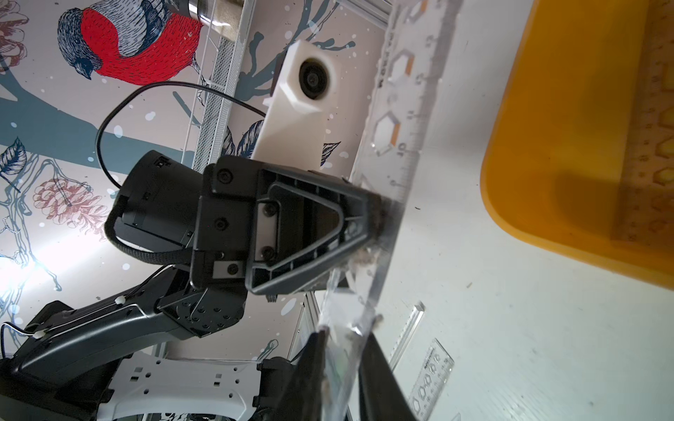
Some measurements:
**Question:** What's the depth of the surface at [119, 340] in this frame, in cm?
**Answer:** 25

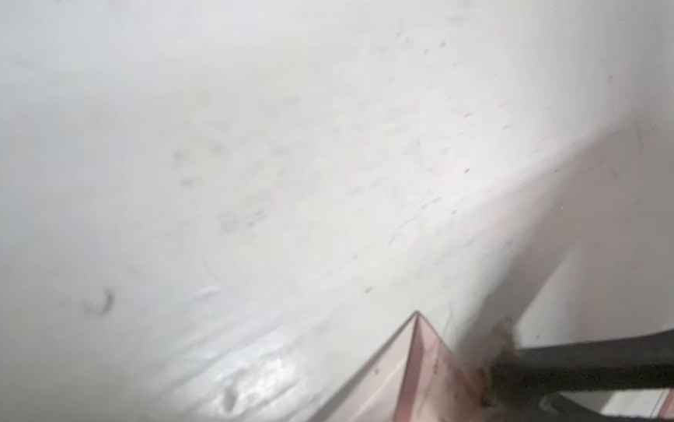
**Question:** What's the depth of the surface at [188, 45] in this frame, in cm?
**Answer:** 7

